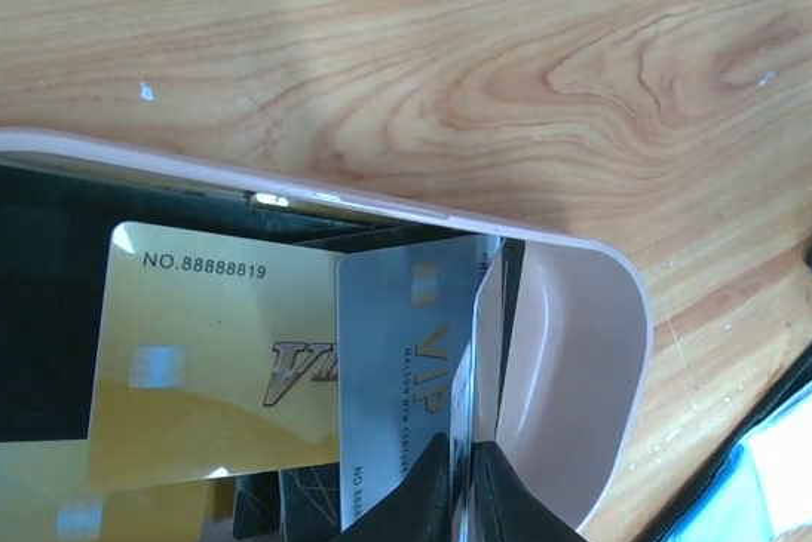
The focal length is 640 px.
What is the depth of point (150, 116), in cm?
13.8
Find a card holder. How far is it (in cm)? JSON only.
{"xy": [811, 364], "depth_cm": 33.4}
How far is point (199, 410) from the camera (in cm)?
13.6
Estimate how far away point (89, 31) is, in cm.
12.8
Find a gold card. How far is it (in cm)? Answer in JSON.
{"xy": [215, 355], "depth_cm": 13.5}
